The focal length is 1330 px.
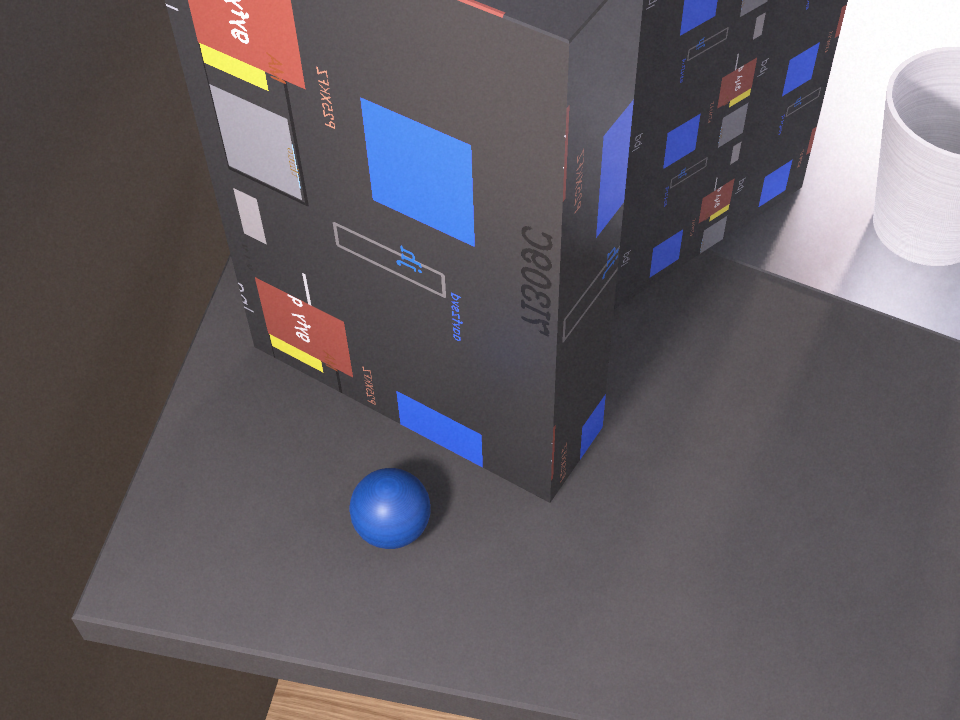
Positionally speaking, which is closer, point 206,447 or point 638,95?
point 638,95

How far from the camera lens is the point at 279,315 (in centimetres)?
69.7

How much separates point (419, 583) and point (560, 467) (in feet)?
0.296

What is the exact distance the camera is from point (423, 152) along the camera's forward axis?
527 mm

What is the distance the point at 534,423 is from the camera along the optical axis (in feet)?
2.064

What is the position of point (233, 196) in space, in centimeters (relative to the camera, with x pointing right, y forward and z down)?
(-11.8, 63.5, -7.8)

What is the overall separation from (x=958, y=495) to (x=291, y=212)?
363 millimetres

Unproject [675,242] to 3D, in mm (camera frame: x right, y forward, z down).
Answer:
(109, 744, -66)

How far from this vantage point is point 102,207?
858 mm

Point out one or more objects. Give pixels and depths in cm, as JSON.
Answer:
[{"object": "ball", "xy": [390, 508], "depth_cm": 63.6}]

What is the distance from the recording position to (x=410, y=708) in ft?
4.797

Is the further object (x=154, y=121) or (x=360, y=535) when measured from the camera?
(x=154, y=121)

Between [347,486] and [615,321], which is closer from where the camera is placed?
[347,486]

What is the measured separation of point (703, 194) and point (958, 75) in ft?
0.526

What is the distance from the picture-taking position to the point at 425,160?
0.530 meters

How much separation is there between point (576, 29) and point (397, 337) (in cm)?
23.5

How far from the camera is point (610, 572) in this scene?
25.75 inches

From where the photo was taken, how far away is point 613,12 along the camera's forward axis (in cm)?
46.2
